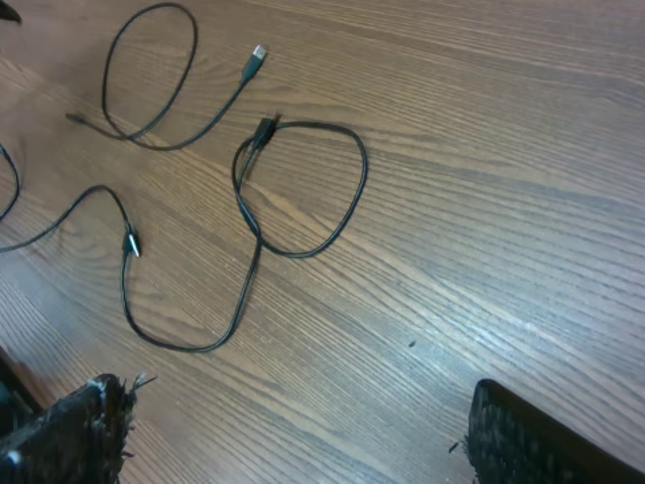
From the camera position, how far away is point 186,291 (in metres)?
0.49

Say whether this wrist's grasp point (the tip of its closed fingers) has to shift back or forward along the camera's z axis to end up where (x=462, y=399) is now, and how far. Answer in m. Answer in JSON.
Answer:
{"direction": "forward", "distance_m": 0.268}

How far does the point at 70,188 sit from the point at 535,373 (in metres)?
0.61

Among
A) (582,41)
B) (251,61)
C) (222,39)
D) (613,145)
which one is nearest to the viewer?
(613,145)

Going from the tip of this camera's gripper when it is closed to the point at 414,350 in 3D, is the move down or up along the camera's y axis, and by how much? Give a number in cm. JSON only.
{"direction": "down", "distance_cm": 6.1}

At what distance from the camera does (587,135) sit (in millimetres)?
379

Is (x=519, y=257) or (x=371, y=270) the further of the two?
(x=371, y=270)

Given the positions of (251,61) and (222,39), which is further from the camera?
(222,39)

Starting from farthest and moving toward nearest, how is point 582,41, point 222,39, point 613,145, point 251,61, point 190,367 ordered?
point 222,39, point 251,61, point 190,367, point 582,41, point 613,145

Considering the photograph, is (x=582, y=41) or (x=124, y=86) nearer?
(x=582, y=41)

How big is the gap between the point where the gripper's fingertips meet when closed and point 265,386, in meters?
0.35

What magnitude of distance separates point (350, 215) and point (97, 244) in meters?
0.34

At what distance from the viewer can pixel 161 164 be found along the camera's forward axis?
0.55 m

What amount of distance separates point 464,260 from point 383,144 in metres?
0.14

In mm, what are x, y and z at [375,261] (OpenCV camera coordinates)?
(50, 18, 419)

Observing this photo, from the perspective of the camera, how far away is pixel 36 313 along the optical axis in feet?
1.86

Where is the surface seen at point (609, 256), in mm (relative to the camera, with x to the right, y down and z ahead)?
(227, 11, 351)

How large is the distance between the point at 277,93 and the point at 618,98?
0.34m

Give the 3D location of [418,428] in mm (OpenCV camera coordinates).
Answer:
(81, 157, 370)

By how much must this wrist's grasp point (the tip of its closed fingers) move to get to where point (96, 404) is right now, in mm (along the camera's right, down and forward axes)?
(-39, -4, -15)

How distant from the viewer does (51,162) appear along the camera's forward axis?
63.4cm

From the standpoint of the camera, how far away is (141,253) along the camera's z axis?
0.53m

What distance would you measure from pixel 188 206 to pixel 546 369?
40.2 centimetres

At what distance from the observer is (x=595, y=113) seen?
381mm

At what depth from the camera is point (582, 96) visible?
1.273 ft

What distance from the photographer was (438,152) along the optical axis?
42.2 cm

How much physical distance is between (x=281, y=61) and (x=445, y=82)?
199 millimetres
